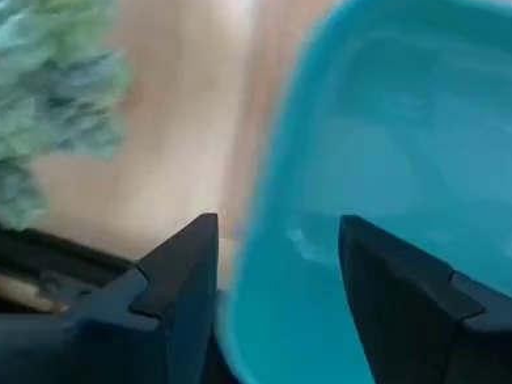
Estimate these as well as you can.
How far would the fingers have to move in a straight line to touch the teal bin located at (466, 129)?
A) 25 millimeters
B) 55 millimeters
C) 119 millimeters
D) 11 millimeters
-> C)
